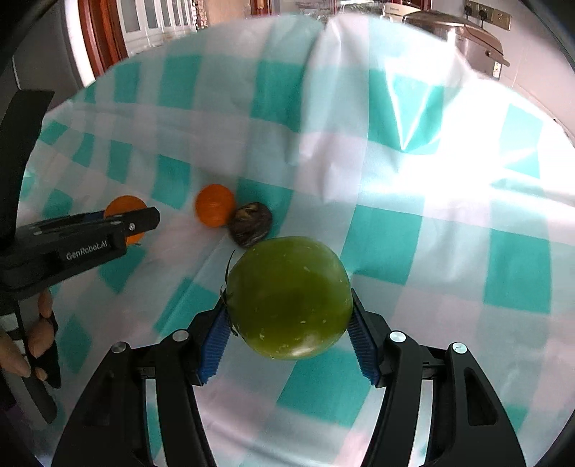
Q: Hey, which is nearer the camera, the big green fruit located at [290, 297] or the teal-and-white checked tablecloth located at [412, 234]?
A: the big green fruit
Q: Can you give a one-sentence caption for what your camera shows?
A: A gripper reaches toward a round green fruit on a patterned cloth, with smaller round fruit-like items behind it.
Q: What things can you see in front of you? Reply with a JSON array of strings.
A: ["large round green fruit", "small orange round items", "small dark brown round item", "teal and white cloth", "black gripper fingers", "black camera"]
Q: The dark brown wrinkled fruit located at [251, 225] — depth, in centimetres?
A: about 18 centimeters
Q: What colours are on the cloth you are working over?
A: Teal and white
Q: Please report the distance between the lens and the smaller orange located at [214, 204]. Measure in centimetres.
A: about 18 centimeters
